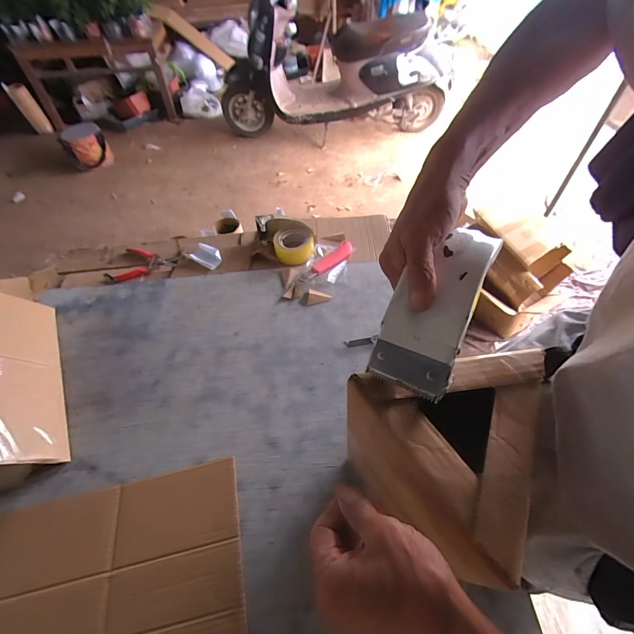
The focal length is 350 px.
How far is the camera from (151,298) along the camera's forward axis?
846 millimetres

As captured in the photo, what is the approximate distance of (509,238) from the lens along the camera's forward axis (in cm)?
137.5

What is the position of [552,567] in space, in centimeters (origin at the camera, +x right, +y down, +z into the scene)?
(26.0, 27.5, 38.8)

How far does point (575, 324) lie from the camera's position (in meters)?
0.422

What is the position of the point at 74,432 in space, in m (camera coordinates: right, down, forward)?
(-0.453, 0.215, 0.668)

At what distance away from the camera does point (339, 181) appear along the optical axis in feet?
8.036

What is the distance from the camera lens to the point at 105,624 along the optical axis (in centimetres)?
49.7

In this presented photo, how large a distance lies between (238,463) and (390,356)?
0.432 m

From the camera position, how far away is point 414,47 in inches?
88.19

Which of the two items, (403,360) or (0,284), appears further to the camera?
(0,284)

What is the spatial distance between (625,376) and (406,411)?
15.8cm

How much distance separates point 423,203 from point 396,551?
0.842 ft

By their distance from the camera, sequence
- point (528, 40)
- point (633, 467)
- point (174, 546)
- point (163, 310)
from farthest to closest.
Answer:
point (163, 310) > point (174, 546) > point (528, 40) > point (633, 467)

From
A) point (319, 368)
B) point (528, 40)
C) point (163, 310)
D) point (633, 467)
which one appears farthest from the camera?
point (163, 310)

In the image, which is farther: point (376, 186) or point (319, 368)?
point (376, 186)

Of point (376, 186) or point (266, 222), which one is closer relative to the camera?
point (266, 222)

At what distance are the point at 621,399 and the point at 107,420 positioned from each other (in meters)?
0.767

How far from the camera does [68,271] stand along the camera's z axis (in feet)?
3.126

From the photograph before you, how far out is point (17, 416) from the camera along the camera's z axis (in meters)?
0.614

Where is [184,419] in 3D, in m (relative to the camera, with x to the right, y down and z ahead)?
(-0.248, 0.191, 0.668)

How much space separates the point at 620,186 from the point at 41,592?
1.536 meters

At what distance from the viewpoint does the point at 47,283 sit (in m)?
1.885

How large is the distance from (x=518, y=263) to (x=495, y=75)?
121.5 cm
